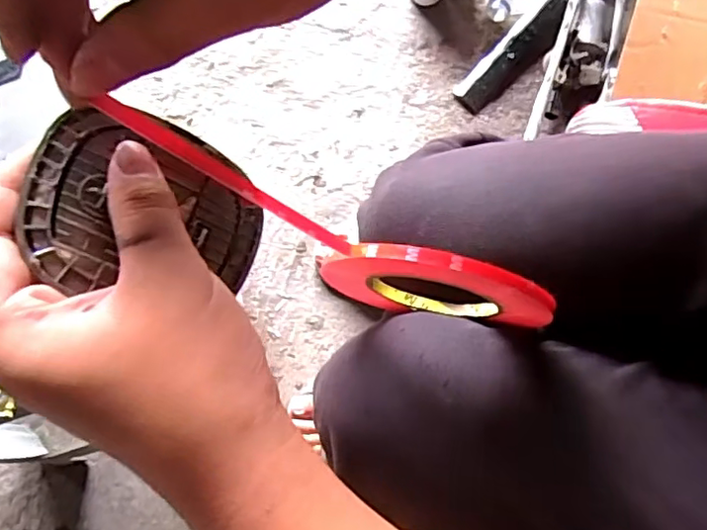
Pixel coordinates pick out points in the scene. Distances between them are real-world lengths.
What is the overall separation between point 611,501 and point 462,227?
171mm

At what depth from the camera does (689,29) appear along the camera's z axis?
91.4 cm

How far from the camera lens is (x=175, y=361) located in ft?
0.604

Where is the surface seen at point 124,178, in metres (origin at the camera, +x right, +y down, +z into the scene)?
(-0.082, -0.031, 0.213)

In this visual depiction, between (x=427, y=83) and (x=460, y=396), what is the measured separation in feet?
2.673

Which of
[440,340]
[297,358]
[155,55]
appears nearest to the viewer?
[155,55]

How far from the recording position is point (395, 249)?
28.9cm

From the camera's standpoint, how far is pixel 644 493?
0.310m

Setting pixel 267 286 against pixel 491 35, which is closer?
pixel 267 286

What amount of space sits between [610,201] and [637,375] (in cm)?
10.5

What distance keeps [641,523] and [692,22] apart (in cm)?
87.2

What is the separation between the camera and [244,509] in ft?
0.616

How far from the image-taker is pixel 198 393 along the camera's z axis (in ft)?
0.605

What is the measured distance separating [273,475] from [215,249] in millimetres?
96

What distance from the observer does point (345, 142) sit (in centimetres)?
101.2

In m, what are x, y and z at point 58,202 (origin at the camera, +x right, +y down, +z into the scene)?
(-0.105, -0.022, 0.212)

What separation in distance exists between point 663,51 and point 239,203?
920 mm

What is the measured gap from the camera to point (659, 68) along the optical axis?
944mm

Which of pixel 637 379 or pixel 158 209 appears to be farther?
pixel 637 379

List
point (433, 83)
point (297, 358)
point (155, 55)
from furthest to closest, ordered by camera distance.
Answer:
point (433, 83), point (297, 358), point (155, 55)

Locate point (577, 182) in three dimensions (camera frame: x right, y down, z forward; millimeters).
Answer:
(138, -51, 364)

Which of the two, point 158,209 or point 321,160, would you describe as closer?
point 158,209

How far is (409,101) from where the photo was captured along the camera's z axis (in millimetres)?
1025
